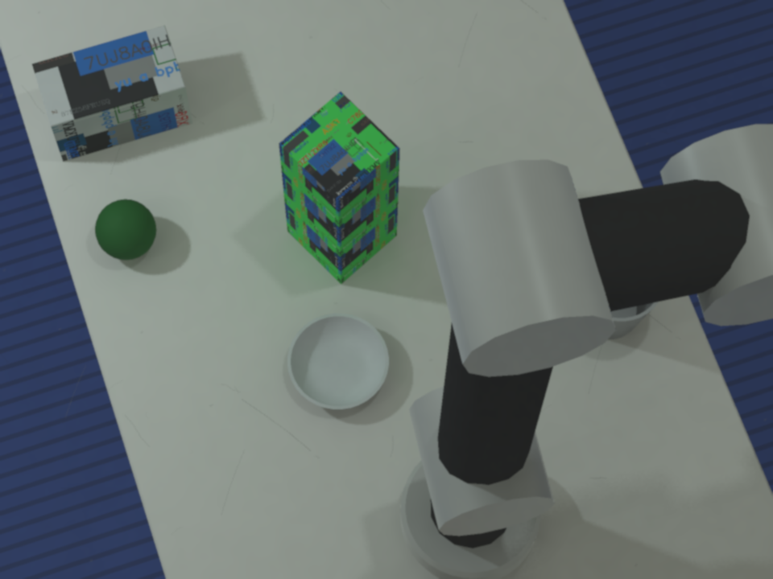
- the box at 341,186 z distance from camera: 166 centimetres
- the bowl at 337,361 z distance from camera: 181 centimetres
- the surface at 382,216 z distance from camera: 178 centimetres
